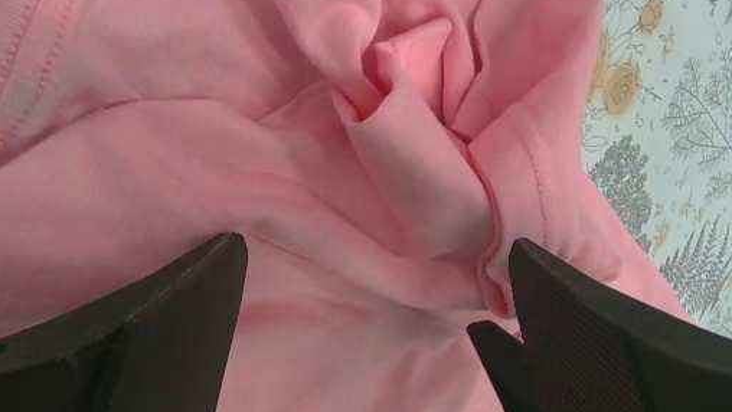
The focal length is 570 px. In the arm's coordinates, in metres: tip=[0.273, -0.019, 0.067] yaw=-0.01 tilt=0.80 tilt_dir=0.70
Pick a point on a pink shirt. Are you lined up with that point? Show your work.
Pink shirt: pixel (288, 2)
Where the gripper would land if lowered vertically: (311, 208)
Error right in the image ~ -0.004 m
Error up in the image ~ 0.060 m
Image right, in the arm's axes = (cos(yaw), sin(yaw)) = (cos(-0.01), sin(-0.01)) = (1.000, -0.010)
Image up, in the arm's axes = (-sin(yaw), cos(yaw)) = (0.010, 1.000)
Move = error right * image right + error up * image up = -0.004 * (1.000, -0.010) + 0.060 * (0.010, 1.000) = (-0.003, 0.060) m
New position = tip + move = (0.273, -0.019) + (-0.003, 0.060) = (0.270, 0.041) m
Distance to move = sqrt((-0.003)**2 + 0.060**2) = 0.060 m
Lined up (within 0.02 m)? 0.060 >= 0.02, so no
